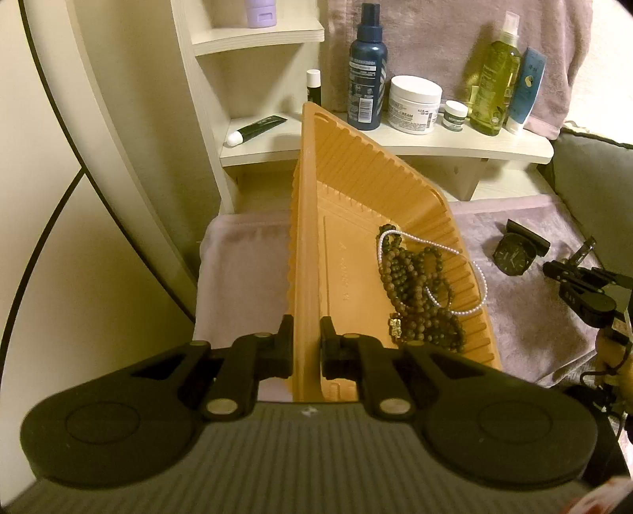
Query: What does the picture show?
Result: A black gripper holds the edge of an orange plastic basket with beaded jewelry in it, in front of white shelves with toiletries.
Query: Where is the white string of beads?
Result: It is in the orange basket, with the dark beads.
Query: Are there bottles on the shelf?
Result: Yes, there are bottles on the shelf.
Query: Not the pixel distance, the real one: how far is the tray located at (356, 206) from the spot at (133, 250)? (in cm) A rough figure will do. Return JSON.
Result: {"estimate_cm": 40}
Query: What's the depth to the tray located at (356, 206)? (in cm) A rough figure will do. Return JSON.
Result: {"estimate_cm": 33}
